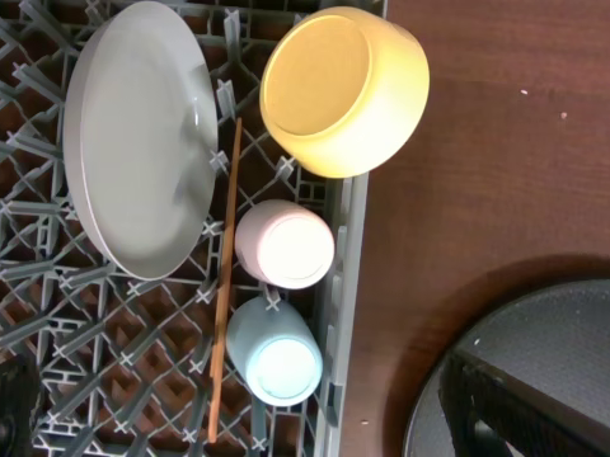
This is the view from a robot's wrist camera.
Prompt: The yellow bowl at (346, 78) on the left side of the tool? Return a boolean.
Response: False

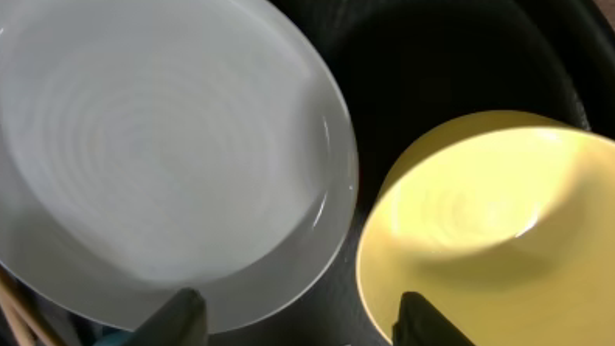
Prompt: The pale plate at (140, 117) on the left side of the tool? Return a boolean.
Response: True

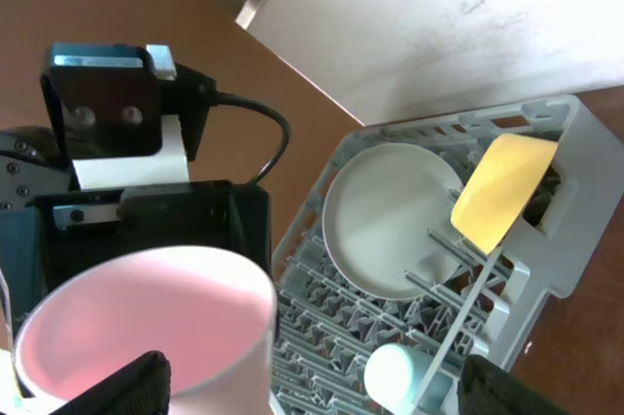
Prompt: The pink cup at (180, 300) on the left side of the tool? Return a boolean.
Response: True

